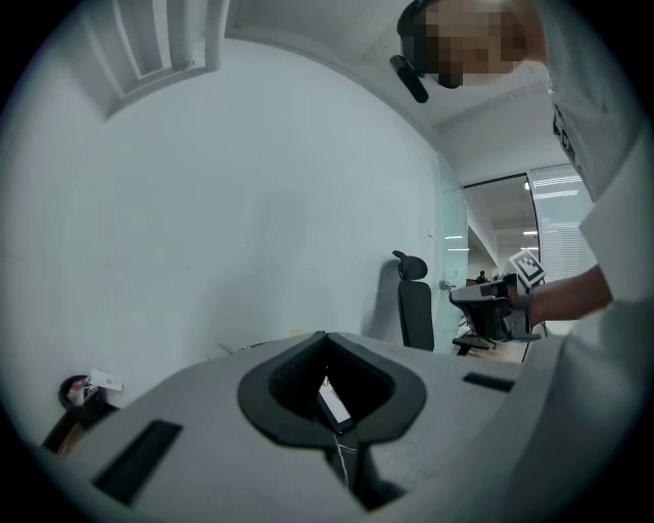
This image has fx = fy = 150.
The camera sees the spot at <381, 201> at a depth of 35.3 in.
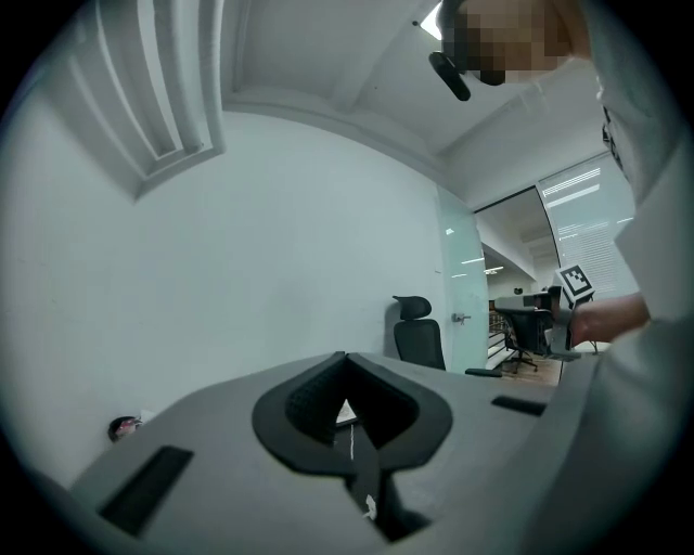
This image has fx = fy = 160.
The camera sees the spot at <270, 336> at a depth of 30.6 in.
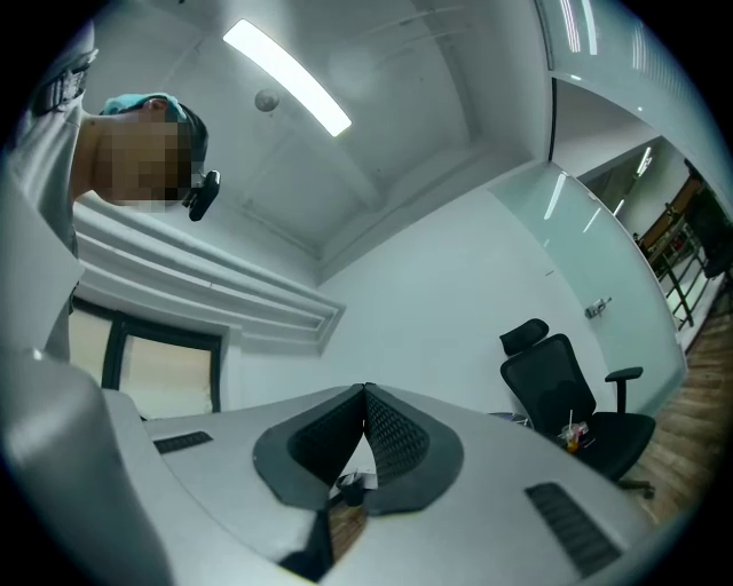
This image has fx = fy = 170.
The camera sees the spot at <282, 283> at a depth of 51.8 in.
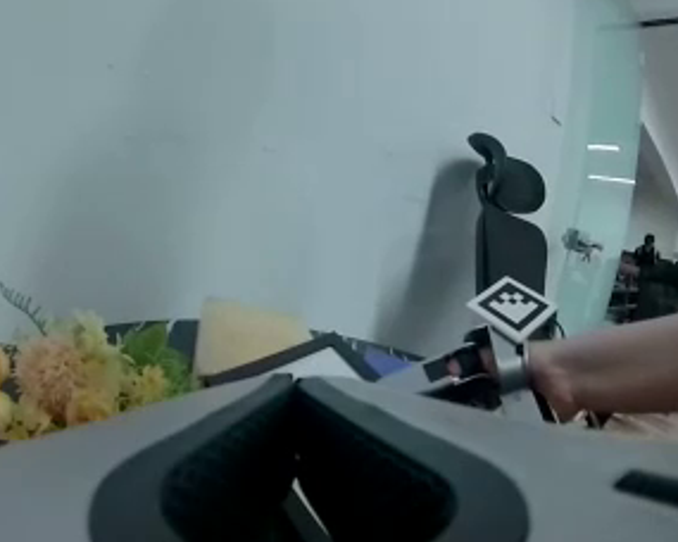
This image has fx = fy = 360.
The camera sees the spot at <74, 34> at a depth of 14.4 in.
